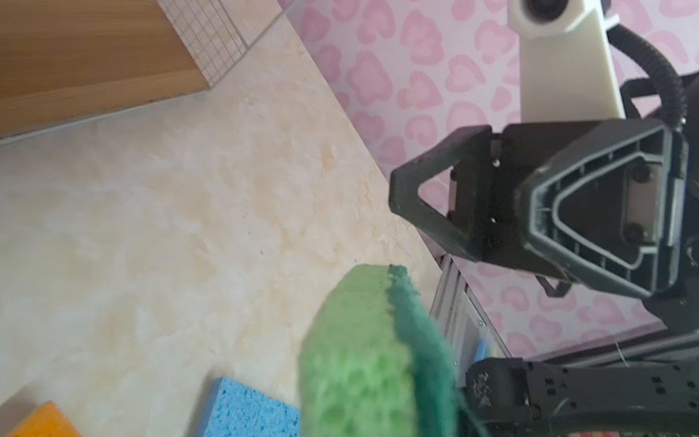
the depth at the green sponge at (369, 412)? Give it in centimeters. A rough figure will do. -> 5 centimeters
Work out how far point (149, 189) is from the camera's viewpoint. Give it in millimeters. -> 357 millimeters
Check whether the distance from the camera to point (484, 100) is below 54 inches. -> yes
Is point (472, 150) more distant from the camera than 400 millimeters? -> no
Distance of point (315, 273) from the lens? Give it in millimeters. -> 472 millimeters
